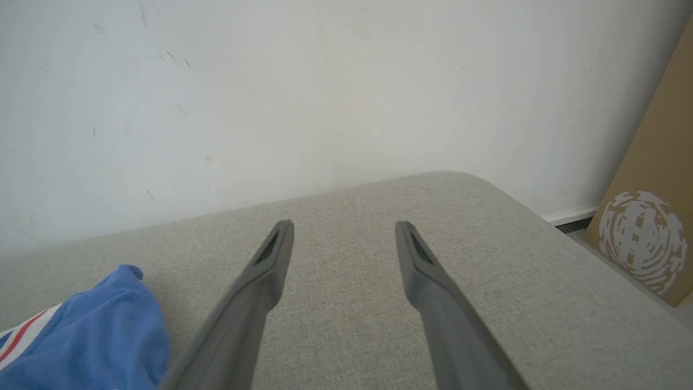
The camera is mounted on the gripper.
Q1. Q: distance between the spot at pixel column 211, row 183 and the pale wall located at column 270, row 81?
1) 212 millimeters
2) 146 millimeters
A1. 1)

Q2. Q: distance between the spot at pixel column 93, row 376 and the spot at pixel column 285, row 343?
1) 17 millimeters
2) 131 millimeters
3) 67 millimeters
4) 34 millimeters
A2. 2)

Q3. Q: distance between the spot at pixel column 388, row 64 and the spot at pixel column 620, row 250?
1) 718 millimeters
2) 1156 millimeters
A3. 1)

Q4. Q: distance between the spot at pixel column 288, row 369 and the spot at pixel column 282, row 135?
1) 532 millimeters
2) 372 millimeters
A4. 2)

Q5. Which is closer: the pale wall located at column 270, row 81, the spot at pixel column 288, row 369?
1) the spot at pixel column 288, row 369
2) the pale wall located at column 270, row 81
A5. 1)

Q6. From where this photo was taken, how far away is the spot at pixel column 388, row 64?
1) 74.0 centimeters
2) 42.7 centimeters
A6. 2)

